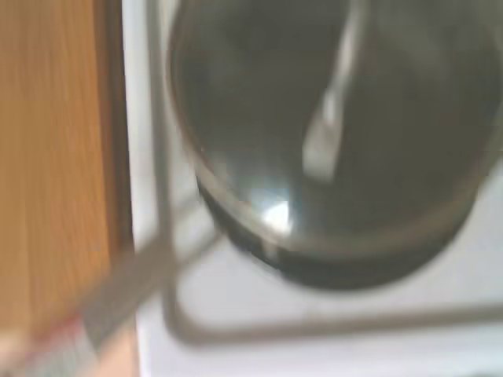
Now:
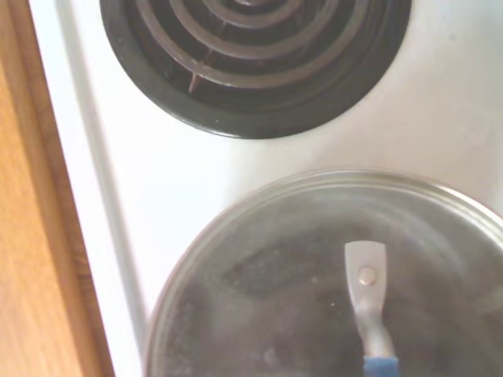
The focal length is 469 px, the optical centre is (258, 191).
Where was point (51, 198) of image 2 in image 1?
out of view
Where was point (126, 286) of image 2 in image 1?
[147, 63]
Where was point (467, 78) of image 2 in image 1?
out of view
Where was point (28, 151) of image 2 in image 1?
out of view
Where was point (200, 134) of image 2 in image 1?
out of view
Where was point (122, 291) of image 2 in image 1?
[143, 66]
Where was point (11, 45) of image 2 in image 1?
out of view
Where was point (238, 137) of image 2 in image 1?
out of view
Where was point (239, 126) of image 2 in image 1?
out of view
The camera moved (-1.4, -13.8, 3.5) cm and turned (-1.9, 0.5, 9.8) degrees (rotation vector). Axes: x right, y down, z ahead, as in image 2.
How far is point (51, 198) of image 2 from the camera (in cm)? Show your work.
Match in image 1: out of view, so can't triangulate
Depth by eye ≈ 28.0 cm
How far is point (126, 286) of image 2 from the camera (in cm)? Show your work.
Match in image 1: (147, 63)
Lens distortion: small
Without the rotation = (147, 63) rotated by (1.9, -0.5, -9.8) degrees = (120, 67)
Shift in y = 67 - 286 = -219 px
Pixels from centre = 67 - 191 = -124 px
Depth = (focal length × move down - pixels from centre × move ahead) / shift = (469 × (-13.8) - (-124) × 3.5) / (-219) = (-6472.2 - (-434)) / (-219) = -6038.2 / (-219) = 27.6 cm
